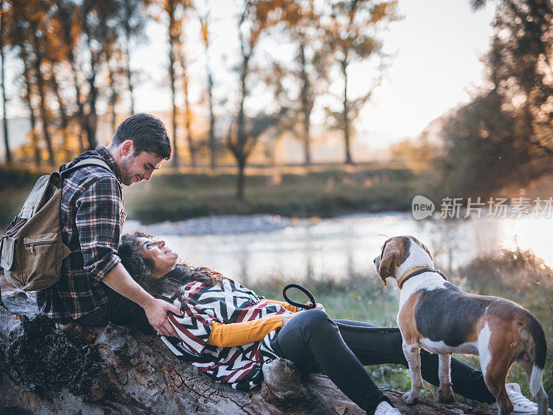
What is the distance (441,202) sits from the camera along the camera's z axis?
810 cm

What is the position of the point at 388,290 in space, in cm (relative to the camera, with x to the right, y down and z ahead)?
(148, 110, 513)

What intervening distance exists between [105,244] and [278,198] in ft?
40.4

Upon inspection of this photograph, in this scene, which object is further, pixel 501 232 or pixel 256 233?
pixel 256 233

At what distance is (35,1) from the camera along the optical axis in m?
6.62

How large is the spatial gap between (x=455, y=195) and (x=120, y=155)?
23.1 ft

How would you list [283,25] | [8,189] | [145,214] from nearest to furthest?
[8,189] < [145,214] < [283,25]

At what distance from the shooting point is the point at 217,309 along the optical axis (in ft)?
6.76

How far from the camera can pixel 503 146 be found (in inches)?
252

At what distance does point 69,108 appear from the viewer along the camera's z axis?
7.47m

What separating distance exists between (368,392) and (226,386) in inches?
29.0

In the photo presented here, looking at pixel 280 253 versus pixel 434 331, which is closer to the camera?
pixel 434 331

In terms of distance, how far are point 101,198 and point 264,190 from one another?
13.2m

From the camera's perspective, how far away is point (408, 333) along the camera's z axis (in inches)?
76.1

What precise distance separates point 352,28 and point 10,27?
1045 cm

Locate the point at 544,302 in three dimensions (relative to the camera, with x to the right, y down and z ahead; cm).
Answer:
(261, 92, 376)

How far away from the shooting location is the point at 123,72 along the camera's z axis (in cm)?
914

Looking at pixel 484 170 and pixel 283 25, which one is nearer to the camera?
pixel 484 170

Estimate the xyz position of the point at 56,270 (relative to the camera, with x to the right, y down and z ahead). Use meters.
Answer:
(-1.11, 0.32, 1.94)

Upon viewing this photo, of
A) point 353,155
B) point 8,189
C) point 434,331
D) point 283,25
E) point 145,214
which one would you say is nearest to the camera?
point 434,331

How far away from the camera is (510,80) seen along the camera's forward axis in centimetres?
611

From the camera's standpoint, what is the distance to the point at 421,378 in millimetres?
1997

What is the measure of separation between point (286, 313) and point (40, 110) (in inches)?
275
